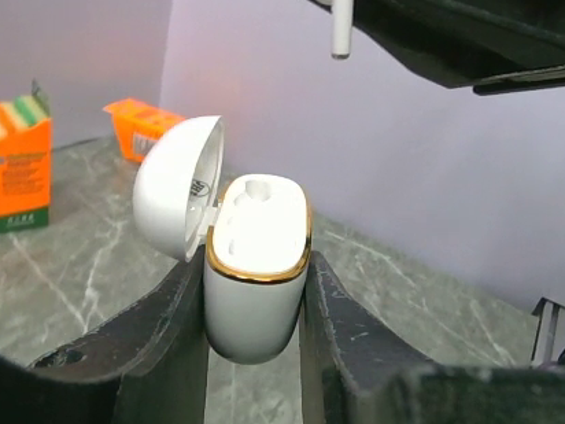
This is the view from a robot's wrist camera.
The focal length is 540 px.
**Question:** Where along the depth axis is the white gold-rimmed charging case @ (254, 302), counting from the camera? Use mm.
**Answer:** About 111 millimeters

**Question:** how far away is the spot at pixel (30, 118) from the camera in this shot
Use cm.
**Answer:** About 58.5 centimeters

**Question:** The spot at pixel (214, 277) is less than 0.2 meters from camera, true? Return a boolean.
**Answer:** True

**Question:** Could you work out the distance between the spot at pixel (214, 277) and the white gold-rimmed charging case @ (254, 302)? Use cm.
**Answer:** About 1.0 centimeters

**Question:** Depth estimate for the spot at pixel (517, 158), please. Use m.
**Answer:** About 0.701 meters

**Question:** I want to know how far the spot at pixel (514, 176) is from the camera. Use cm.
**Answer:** About 71.1 centimeters

